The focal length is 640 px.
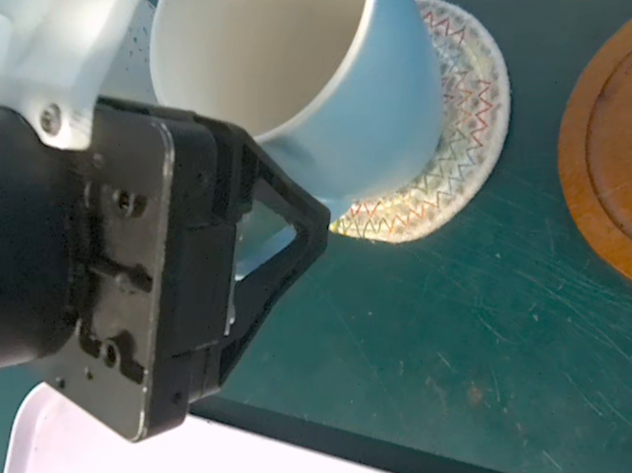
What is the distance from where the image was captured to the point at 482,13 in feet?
0.950

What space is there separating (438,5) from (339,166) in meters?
0.118

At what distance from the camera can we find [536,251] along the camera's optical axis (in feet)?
0.843

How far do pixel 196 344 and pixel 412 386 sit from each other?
0.150 m

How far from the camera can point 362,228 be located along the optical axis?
28.6 centimetres

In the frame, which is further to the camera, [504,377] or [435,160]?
[435,160]

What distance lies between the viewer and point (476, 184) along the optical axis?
0.877 feet

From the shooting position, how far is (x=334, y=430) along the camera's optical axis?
27.6 cm

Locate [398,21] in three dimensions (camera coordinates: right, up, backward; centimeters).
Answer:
(2.3, 5.9, -19.8)

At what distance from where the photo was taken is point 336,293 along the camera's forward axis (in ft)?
0.953

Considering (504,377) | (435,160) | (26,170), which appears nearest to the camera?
(26,170)

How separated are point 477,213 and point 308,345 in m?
0.091

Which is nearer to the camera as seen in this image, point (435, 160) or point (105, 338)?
point (105, 338)

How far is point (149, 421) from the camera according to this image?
13.1 cm

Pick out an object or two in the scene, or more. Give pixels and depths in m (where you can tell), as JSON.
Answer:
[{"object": "light blue cup", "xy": [321, 54]}, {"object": "whitish woven coaster", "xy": [468, 134], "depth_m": 0.273}]

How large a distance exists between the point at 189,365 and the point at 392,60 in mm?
111

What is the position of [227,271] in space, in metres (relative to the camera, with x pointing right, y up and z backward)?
(-0.020, -0.007, -0.139)

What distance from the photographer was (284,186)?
0.596 feet
